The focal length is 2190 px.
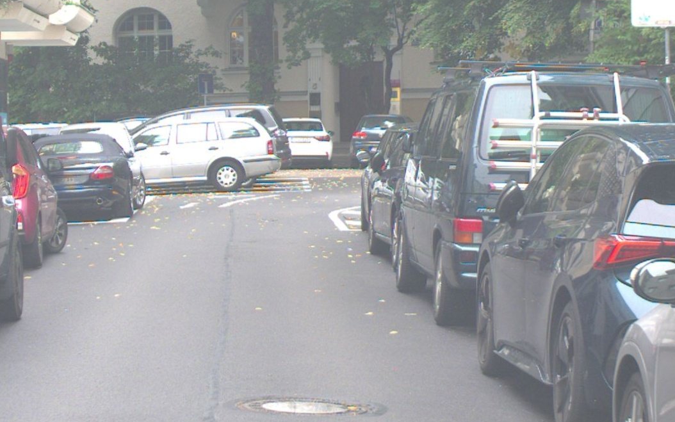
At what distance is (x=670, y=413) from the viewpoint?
26.5 feet

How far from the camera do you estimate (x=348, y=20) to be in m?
60.0

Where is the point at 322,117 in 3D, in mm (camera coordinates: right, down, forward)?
(-398, -2498, 59008)

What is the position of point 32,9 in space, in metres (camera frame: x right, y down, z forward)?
(-5.42, -3.56, 38.71)

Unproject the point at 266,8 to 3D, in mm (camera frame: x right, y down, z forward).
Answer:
(-2345, -6578, 71715)

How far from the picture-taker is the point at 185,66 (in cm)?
6461

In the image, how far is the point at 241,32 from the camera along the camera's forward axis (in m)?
71.9

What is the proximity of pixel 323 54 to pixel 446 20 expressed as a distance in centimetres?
1347

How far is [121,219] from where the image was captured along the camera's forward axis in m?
31.8

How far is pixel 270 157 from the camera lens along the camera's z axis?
4247 centimetres

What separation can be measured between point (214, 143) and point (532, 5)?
14649 mm

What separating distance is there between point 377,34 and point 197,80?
23.3 ft

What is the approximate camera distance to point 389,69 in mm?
62222

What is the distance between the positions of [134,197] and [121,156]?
81cm

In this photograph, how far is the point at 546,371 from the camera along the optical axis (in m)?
11.6

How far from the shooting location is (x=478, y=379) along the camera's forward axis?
13195 mm

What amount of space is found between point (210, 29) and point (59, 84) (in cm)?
697
